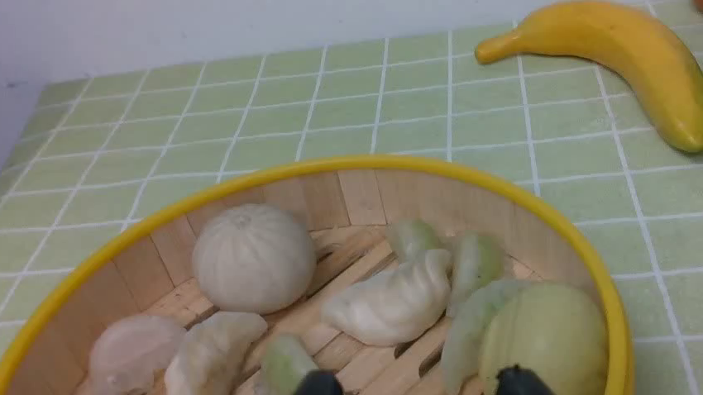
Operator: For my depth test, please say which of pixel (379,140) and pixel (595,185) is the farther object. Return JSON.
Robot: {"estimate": "pixel (379,140)"}
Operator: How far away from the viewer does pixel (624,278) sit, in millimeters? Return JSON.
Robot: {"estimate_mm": 329}
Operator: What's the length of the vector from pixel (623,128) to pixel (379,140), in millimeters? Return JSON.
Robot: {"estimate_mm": 145}
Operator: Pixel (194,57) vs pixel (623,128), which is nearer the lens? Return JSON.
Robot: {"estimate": "pixel (623,128)"}
